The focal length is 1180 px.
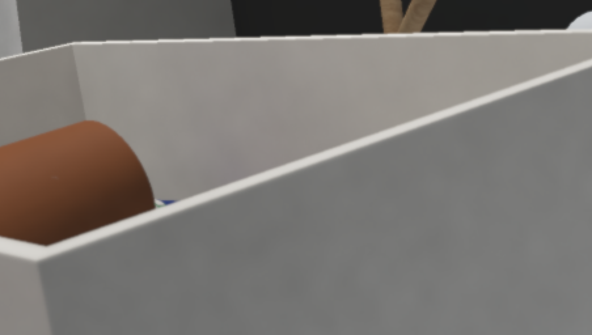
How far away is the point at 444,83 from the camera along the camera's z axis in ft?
1.559

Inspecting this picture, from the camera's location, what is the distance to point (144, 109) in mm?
629

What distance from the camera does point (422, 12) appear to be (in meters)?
0.612

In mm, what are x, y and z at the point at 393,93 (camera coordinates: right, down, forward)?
(41, -31, 497)

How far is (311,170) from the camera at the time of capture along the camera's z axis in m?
0.276

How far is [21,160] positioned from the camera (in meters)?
0.450

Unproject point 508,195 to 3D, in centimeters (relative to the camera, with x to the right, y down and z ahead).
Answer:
(5.9, 0.8, 32.9)

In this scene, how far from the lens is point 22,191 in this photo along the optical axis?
0.438 m

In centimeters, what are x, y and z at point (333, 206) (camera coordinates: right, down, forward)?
(0.9, 0.9, 28.1)

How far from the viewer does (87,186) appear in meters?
0.455

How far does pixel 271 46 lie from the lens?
0.544m

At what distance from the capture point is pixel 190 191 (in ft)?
2.027
